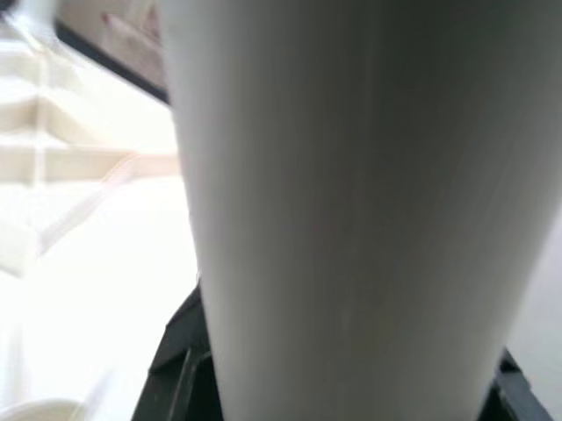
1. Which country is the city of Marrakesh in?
Morocco
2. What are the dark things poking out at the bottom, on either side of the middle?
Probably the gripper's fingers
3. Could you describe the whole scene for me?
A smooth, plain grey shape that narrows toward the bottom blocks most of the view, with black gripper parts showing on both sides of its lower end. Behind it, the left side is very bright and overexposed, with pale beige shapes that look like a frame or shelving. A dark-edged object is partly visible near the top left.
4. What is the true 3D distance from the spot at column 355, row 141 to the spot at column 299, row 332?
3 cm
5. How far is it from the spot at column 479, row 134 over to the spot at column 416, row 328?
3 cm
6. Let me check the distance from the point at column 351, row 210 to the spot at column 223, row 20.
3 cm
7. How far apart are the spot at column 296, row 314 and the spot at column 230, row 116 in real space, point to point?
3 cm
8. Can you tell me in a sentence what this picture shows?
A smooth grey object, blurry and very close to the camera, fills the middle of the view, with dark gripper parts at the bottom and a bright, washed-out background behind it.
